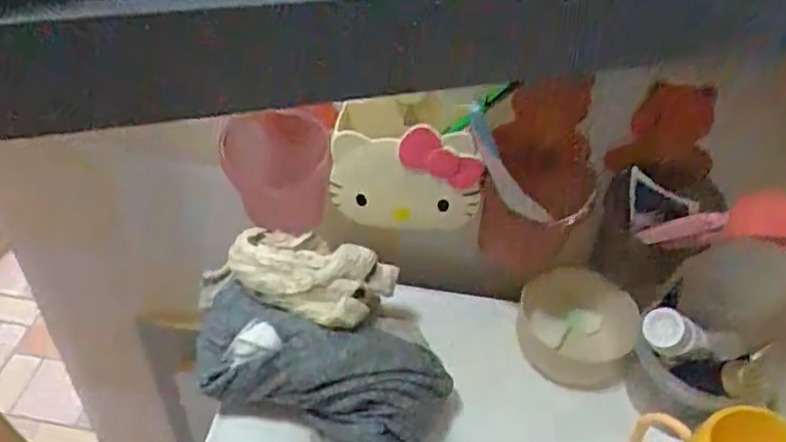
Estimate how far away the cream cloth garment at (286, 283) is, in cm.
54.7
